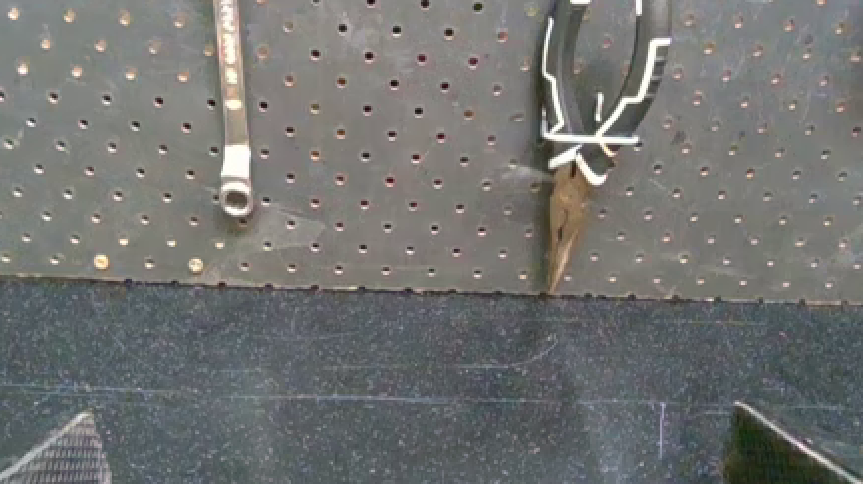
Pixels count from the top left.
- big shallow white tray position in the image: no big shallow white tray in view
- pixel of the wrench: (232,38)
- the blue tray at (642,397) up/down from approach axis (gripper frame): not found
